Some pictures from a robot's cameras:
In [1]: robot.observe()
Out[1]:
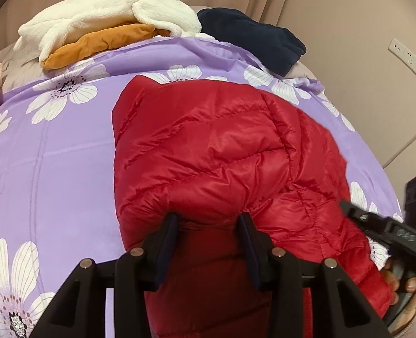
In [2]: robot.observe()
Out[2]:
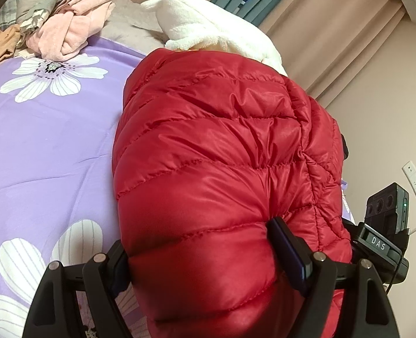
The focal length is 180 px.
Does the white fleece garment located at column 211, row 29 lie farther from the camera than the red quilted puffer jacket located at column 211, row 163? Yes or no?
Yes
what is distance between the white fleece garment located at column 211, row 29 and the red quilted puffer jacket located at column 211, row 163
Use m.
0.413
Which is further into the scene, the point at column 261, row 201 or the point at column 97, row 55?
point at column 97, row 55
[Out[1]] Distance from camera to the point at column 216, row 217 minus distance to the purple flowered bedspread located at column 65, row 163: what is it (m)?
-0.118
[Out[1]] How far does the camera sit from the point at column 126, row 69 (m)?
0.383
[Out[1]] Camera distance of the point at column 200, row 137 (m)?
0.115
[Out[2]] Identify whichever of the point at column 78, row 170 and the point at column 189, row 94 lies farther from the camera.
point at column 78, row 170
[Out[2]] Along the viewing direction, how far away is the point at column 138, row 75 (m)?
0.143
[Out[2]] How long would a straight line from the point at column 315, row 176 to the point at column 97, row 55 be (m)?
0.501
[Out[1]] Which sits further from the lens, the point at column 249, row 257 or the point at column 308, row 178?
point at column 308, row 178
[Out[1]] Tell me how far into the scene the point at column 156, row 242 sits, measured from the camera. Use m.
0.080
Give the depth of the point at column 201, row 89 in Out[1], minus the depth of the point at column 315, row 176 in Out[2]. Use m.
0.022
